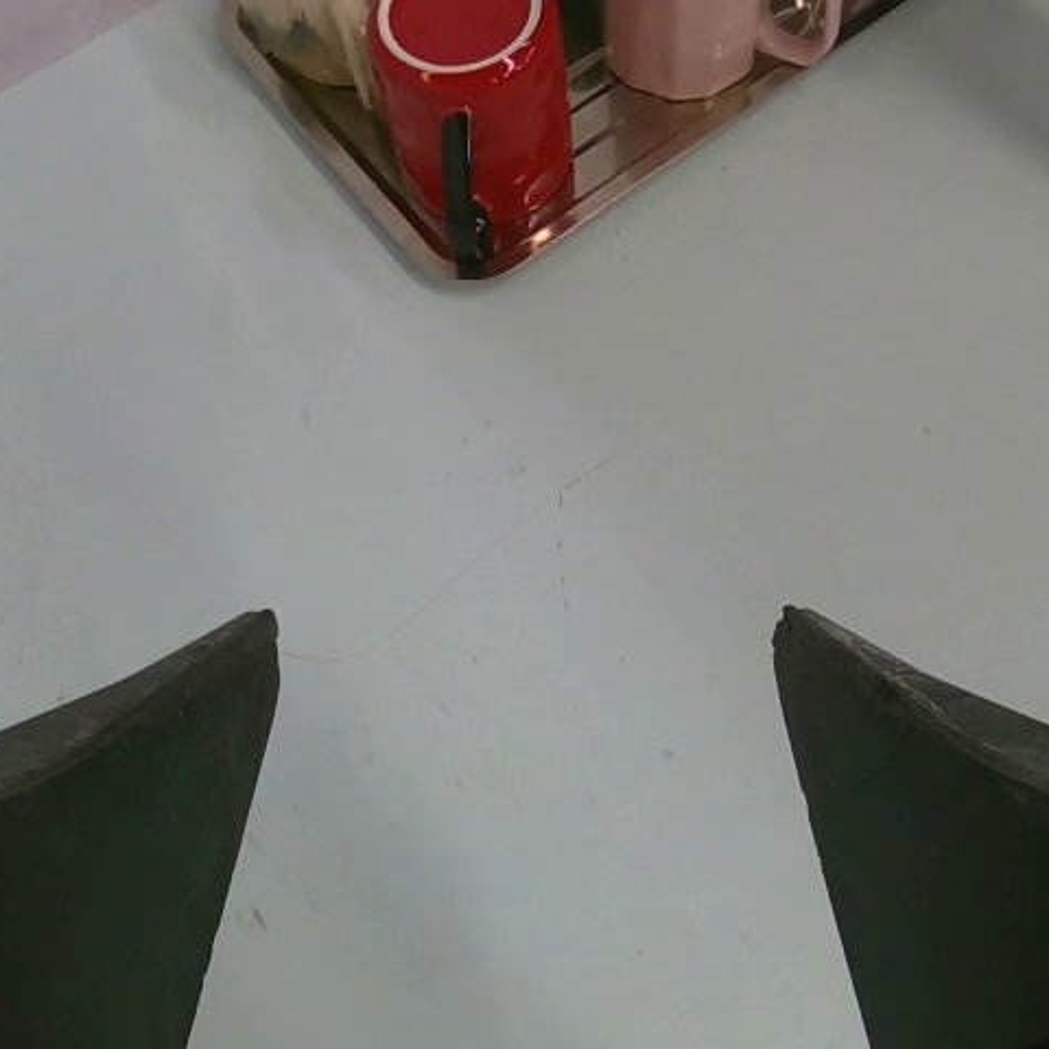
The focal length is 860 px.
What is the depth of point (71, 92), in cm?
47.8
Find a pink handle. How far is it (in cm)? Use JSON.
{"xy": [783, 44], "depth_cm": 41.9}
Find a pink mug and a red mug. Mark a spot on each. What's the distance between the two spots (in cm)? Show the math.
Pink mug: pixel (676, 49), depth ≈ 41.1 cm
Red mug: pixel (473, 71), depth ≈ 34.6 cm
Difference in the image plane ≈ 10.5 cm
Depth difference = 41.1 - 34.6 = 6.5 cm
Total distance = √(difference in the image plane² + depth difference²) = √(10.5² + 6.5²) = 12.3 cm
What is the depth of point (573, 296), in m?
0.407
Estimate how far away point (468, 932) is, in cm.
32.1
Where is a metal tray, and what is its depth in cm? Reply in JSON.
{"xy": [628, 132], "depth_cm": 43.4}
